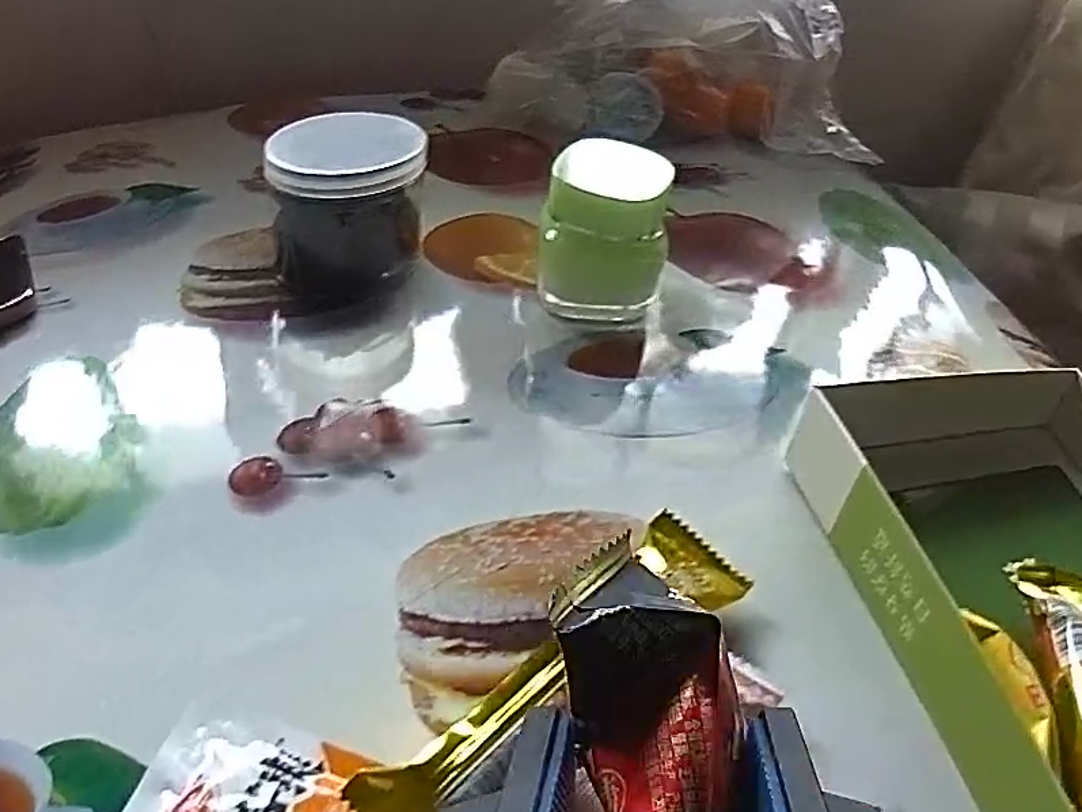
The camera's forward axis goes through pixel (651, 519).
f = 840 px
x, y, z in centimeters of the green jar relative to the camera (x forward, y left, z up)?

(31.4, 2.0, 11.3)

how far is the white lid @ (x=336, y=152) from the camera along each axis (x forward, y left, z up)? give three numbers in centimeters.

(29.6, 12.7, 14.8)

